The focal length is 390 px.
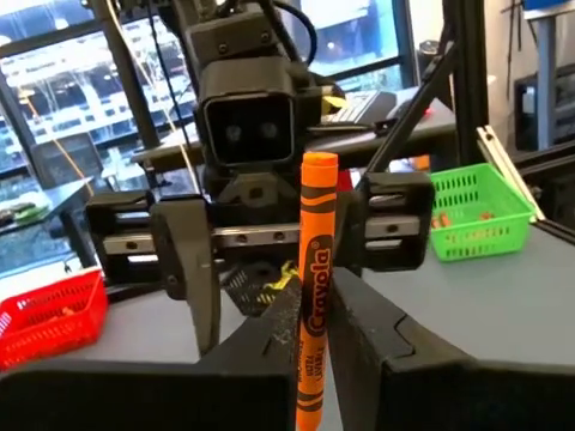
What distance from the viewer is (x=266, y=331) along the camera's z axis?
0.225 ft

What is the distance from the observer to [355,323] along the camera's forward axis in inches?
2.82

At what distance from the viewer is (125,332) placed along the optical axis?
49.3cm

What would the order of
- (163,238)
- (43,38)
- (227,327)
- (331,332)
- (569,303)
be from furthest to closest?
(43,38) → (227,327) → (569,303) → (163,238) → (331,332)

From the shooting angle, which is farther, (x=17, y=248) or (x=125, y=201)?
(x=17, y=248)

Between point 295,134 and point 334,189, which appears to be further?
point 295,134

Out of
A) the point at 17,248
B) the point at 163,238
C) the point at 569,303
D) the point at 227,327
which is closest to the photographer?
the point at 163,238

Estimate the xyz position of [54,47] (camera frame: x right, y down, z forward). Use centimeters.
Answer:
(-171.5, -123.8, 272.8)

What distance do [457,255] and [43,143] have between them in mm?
3167

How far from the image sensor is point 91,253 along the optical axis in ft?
7.02

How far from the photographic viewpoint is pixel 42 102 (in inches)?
110.36

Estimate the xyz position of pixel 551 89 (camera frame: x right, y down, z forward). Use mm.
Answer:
(1509, -724, 2313)

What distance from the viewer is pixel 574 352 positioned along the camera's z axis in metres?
0.32

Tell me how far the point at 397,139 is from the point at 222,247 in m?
0.42

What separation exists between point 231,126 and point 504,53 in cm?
342.7

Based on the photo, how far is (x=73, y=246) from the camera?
204.3cm

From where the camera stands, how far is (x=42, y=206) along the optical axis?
5.923 ft

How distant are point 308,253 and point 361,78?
11.318 ft

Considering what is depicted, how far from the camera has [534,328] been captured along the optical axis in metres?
0.36

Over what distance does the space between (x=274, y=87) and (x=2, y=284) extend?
3672 millimetres

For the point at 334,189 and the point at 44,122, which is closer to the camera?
the point at 334,189

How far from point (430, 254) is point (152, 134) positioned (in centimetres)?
75.8

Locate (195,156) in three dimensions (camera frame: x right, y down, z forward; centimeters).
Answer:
(-22.1, -14.2, 91.7)
